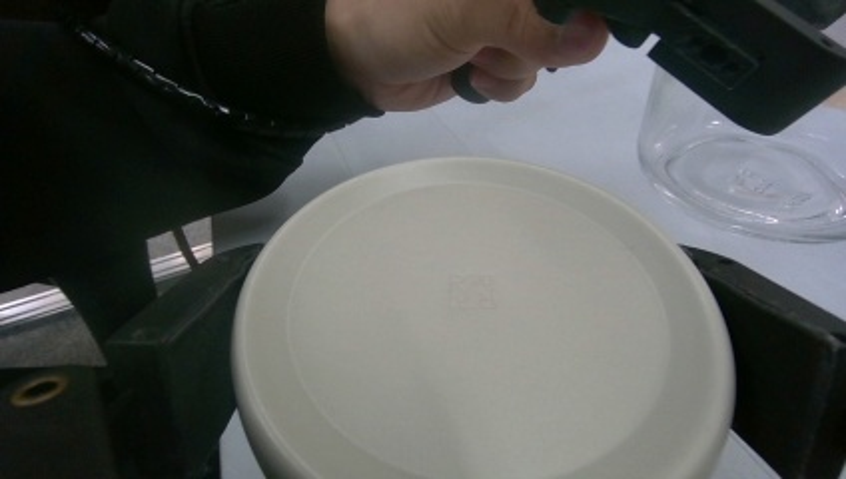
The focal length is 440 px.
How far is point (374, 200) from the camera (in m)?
0.087
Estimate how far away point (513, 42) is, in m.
0.152
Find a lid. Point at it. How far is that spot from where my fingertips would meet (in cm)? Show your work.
Where the fingertips would meet: pixel (456, 264), depth ≈ 11.2 cm
Lid: pixel (479, 330), depth ≈ 6.8 cm
Forward = object depth - fingertip depth = 6.8 - 11.2 = -4.4 cm
Right of the fingertips ≈ 0.0 cm
Down from the fingertips ≈ 0.8 cm
Total distance = sqrt(forward^2 + right^2 + down^2) = sqrt((-4.4)^2 + 0.0^2 + 0.8^2) = 4.5 cm
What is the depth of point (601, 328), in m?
0.068
